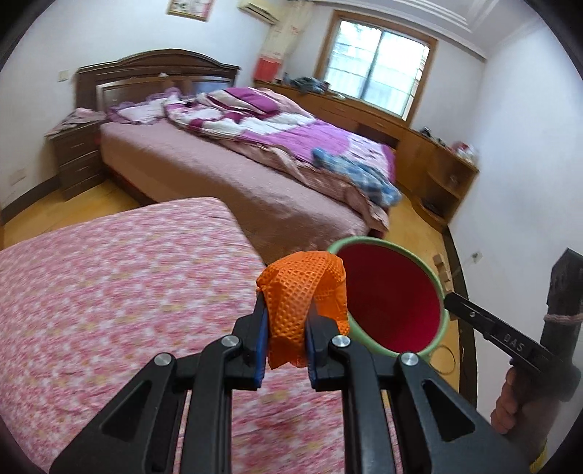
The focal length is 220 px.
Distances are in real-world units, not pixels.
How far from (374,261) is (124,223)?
47.7cm

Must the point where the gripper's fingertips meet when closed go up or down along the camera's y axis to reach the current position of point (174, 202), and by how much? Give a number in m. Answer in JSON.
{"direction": "up", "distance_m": 0.109}

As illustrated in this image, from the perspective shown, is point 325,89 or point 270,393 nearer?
point 270,393

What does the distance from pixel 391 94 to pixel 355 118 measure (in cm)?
85.8

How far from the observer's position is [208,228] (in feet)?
1.17

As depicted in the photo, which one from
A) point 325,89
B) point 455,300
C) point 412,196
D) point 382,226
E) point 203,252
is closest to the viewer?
point 455,300

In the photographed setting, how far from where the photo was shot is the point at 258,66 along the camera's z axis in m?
2.58

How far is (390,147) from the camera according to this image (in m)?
2.51

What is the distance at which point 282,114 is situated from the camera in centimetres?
153.0

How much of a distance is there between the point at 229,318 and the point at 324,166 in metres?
0.65

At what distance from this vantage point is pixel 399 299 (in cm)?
42.6

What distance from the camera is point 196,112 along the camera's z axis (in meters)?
1.26

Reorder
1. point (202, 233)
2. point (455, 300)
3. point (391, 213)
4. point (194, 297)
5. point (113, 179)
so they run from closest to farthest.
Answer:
point (455, 300), point (194, 297), point (202, 233), point (113, 179), point (391, 213)

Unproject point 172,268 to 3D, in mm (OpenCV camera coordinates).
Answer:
(-160, 37, 278)

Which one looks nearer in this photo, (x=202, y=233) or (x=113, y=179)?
(x=202, y=233)

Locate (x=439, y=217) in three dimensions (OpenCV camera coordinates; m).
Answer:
(1.653, -0.262, 2.043)

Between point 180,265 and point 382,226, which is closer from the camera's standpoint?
point 180,265

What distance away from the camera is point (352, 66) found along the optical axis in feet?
8.42

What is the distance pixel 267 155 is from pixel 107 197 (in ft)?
3.99

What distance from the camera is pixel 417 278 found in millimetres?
388

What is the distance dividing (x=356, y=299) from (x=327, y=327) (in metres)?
0.44

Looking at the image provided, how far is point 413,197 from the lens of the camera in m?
2.34

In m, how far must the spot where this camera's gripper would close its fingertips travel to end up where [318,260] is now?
0.03

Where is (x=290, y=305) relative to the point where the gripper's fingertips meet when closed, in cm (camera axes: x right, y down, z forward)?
(0.1, -0.7, -3.4)

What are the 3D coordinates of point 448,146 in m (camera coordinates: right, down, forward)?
(2.182, -1.301, 2.290)

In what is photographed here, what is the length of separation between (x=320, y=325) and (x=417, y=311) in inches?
15.34

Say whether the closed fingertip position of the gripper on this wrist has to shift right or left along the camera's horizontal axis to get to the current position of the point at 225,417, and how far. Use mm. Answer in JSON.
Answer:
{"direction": "left", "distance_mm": 17}
